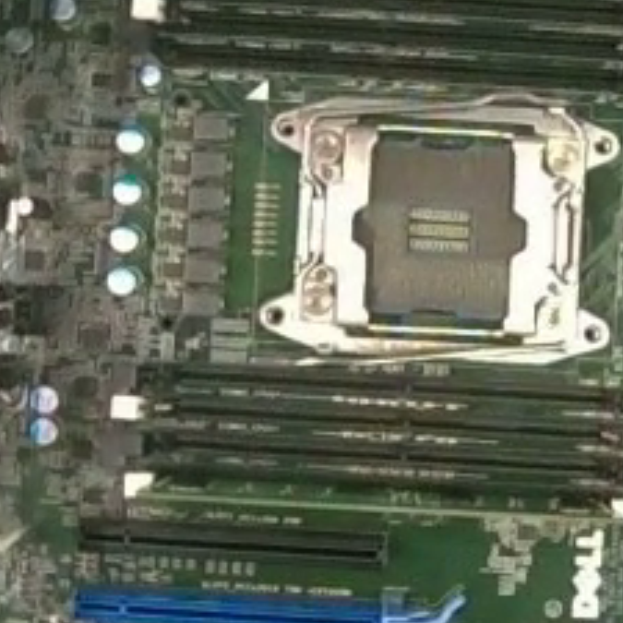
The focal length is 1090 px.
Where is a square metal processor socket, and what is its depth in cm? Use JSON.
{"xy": [441, 209], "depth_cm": 32.5}
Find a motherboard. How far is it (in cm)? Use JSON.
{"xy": [361, 233], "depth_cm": 32.3}
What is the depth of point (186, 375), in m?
0.324
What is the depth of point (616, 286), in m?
0.327
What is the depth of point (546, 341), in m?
0.323
